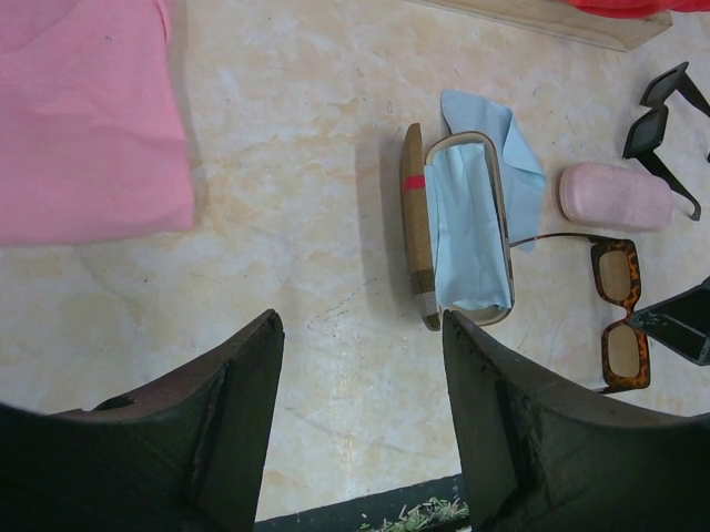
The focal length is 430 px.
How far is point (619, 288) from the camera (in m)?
0.43
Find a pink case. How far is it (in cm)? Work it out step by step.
Pixel: (610, 196)
Edges: (612, 227), (621, 167)
Size in pixels = sqrt((621 - 612)^2 + (227 - 167)^2) = 61 px
Actual size: about 6.1 cm
Distance from the camera = focal length * actual size / size in pixels = 430 * 6.1 / 61 = 43.0 cm
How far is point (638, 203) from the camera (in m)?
0.44
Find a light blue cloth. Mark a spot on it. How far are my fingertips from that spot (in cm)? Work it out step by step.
Where the fingertips would meet: pixel (363, 322), depth: about 14.9 cm
Light blue cloth: pixel (469, 259), depth: about 35.1 cm
Ahead = object depth - fingertip depth = 35.1 - 14.9 = 20.2 cm
Right of the fingertips: about 8.7 cm
Down from the fingertips: about -2.5 cm
Straight-line distance = sqrt(ahead^2 + right^2 + down^2) = sqrt(20.2^2 + 8.7^2 + (-2.5)^2) = 22.1 cm
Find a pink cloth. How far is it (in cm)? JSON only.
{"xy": [94, 169], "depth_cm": 25.0}
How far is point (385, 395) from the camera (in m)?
0.34
